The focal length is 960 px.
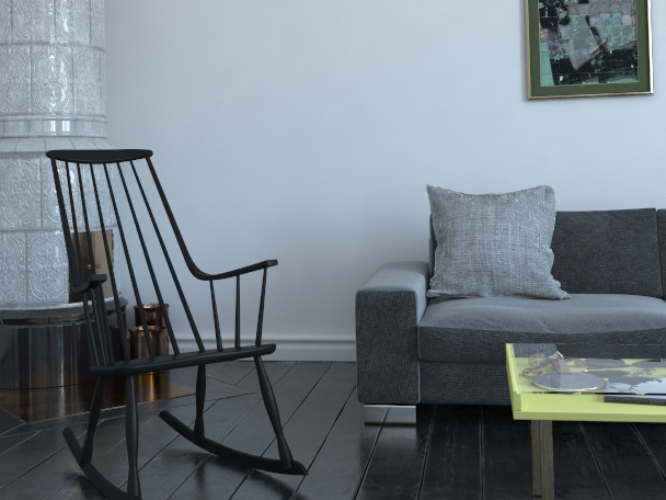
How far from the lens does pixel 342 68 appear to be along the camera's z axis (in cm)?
458

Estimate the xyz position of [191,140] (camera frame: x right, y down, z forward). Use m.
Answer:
(-0.70, -0.54, 4.72)

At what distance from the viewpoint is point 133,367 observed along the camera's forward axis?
2.65m

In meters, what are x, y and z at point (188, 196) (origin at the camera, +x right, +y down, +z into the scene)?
(-0.71, -0.26, 4.75)

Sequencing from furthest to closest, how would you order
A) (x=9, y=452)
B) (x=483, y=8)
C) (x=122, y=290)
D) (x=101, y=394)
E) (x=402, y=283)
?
(x=122, y=290), (x=483, y=8), (x=402, y=283), (x=9, y=452), (x=101, y=394)

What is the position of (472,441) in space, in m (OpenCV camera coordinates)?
(0.46, 0.63, 3.30)

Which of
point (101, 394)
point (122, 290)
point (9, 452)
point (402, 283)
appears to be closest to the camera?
point (101, 394)

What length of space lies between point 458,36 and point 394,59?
317mm

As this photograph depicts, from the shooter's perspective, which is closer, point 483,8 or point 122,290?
point 483,8

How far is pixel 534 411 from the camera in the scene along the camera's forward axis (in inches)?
88.1

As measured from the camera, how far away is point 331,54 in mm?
4584

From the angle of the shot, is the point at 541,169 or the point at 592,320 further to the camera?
the point at 541,169

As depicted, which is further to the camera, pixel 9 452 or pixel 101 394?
pixel 9 452

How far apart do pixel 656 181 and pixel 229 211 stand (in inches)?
78.9

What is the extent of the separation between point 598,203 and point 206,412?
6.63 feet

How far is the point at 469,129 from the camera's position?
14.8 ft

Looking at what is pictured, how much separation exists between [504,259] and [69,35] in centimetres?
214

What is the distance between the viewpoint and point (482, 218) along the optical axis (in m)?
3.92

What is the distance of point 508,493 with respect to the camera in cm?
278

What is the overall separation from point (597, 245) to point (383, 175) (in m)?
1.06

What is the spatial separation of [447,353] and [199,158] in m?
1.85

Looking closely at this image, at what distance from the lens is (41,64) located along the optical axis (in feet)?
13.7

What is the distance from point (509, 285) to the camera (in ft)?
12.6
